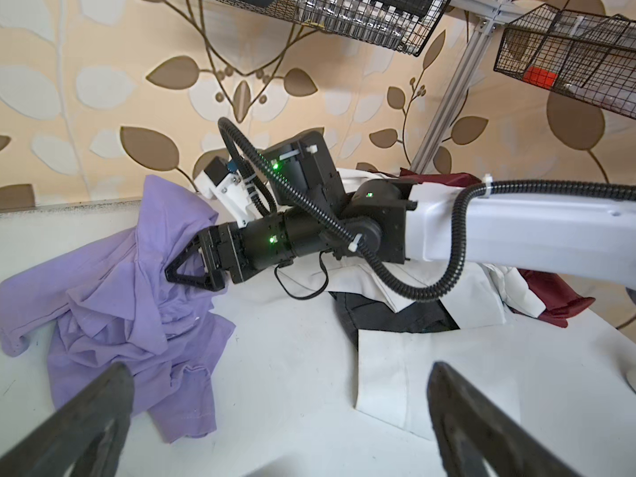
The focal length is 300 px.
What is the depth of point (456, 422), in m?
0.079
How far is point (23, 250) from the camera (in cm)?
41.8
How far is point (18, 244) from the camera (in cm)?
42.5
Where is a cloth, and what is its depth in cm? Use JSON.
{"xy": [129, 318], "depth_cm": 30.0}
